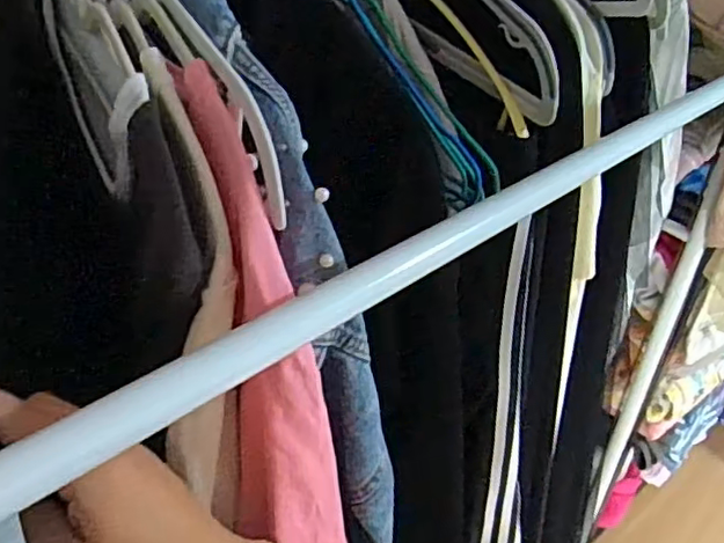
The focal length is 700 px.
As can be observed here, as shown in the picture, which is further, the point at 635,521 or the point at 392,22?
the point at 635,521

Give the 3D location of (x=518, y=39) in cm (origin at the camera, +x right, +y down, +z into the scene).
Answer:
(12.0, -17.8, 51.7)

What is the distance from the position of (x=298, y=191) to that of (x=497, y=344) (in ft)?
1.004

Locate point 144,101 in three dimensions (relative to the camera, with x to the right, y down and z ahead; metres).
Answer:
(-0.111, -0.088, 0.369)

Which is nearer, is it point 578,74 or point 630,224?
point 578,74

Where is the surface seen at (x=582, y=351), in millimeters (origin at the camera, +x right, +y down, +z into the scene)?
(232, 84, 717)

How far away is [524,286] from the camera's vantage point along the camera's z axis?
1.975 feet

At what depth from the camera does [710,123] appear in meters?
0.920

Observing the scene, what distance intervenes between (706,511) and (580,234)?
1309mm

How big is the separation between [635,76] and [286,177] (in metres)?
0.359

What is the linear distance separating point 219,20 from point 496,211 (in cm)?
20.6

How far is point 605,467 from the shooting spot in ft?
3.902

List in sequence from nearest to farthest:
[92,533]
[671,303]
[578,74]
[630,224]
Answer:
[92,533] < [578,74] < [630,224] < [671,303]

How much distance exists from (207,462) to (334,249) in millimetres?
150

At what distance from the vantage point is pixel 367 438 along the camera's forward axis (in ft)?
1.557

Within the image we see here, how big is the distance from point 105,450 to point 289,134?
18.3 cm

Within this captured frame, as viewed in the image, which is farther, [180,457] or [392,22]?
[392,22]

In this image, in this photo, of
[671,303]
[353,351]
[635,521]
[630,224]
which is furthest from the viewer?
[635,521]

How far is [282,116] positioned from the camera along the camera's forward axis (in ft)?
1.288

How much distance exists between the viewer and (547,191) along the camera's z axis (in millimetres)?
486

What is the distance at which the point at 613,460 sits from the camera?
117.5cm

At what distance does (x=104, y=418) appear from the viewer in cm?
31.4

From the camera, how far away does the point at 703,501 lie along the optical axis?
161.7 centimetres
